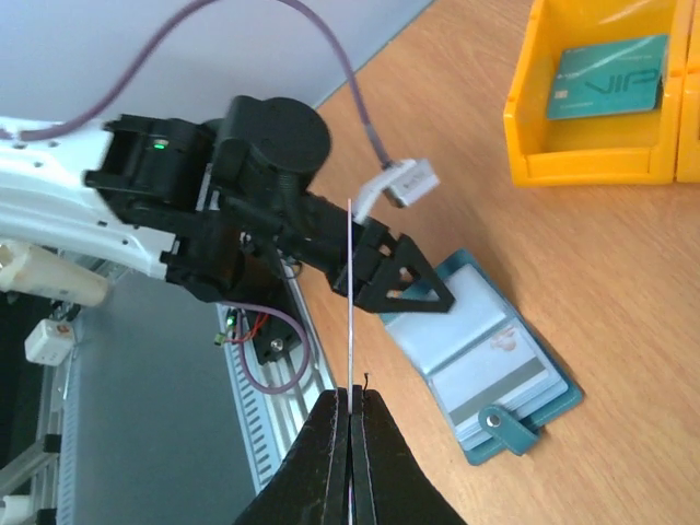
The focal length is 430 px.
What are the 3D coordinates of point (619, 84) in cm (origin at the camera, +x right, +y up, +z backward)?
(24.1, 15.4, -37.6)

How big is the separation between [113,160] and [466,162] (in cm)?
33.8

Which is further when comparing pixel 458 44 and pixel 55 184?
pixel 458 44

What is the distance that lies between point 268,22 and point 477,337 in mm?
530

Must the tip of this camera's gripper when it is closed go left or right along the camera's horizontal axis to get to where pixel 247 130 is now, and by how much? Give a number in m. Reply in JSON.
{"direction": "left", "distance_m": 0.062}

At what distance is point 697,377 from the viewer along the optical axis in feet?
0.94

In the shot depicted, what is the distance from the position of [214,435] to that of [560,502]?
0.38m

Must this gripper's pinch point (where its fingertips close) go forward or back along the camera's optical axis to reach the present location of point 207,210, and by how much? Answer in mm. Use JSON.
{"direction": "forward", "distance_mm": 227}

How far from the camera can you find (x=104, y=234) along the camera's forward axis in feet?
1.32

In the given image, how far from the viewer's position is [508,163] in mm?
435

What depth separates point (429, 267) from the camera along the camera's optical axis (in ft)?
1.12

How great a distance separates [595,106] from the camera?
38.2cm

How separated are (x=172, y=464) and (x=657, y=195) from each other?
0.59 meters

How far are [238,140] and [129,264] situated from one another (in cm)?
24.0

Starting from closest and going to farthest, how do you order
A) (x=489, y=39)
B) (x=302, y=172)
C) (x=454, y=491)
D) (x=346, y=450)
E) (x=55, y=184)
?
(x=346, y=450) → (x=302, y=172) → (x=55, y=184) → (x=454, y=491) → (x=489, y=39)

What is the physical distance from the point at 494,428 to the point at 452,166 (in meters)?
0.27

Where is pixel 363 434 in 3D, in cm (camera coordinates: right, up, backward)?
(0.3, -3.0, -7.4)

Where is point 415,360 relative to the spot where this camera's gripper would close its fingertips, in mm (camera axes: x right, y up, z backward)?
(61, -57, -293)

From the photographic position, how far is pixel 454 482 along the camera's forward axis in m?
0.35

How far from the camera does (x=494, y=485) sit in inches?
13.00

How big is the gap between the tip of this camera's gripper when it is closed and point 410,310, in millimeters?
256

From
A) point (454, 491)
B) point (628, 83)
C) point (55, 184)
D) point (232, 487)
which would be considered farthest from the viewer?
point (232, 487)

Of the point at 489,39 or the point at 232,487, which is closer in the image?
the point at 232,487

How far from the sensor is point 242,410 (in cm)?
50.2

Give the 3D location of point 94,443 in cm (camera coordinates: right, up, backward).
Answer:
(-38.0, -27.8, -64.1)

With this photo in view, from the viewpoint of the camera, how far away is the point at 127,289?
76.2cm

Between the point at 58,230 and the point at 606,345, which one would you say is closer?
the point at 606,345
